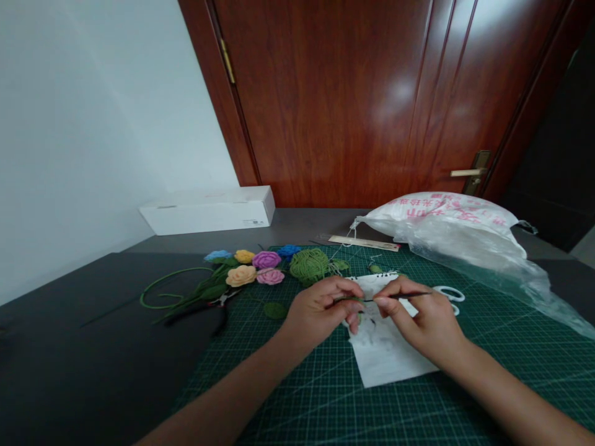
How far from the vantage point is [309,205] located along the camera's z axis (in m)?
0.901

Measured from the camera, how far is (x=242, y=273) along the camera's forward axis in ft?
1.469

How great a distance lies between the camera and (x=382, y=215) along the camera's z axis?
43.6 cm

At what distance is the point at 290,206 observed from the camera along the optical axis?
927 millimetres

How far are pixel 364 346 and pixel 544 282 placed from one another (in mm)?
273

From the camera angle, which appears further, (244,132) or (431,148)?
(244,132)

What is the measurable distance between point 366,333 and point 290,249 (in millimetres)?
288

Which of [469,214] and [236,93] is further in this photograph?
[236,93]

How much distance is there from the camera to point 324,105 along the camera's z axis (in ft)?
2.080

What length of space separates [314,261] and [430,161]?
67.0 centimetres

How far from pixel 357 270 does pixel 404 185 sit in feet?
1.807

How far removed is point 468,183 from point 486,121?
0.913 feet

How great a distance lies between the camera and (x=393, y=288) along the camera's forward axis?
203 millimetres

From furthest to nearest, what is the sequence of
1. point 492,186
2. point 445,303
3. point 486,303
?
point 492,186 → point 486,303 → point 445,303

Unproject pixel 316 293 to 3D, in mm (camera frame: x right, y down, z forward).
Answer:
(23, 111, 236)

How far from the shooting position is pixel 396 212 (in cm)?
43.7

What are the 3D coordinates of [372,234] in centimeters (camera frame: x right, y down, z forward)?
(21.8, 4.4, 54.3)

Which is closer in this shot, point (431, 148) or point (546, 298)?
point (546, 298)

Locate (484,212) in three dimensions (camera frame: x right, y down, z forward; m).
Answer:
(0.387, -0.027, 0.336)

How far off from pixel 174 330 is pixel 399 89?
0.951m

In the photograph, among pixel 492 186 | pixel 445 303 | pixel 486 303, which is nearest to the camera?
pixel 445 303

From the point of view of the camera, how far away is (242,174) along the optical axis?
2.828 ft

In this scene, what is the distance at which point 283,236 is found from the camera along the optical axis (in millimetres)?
660
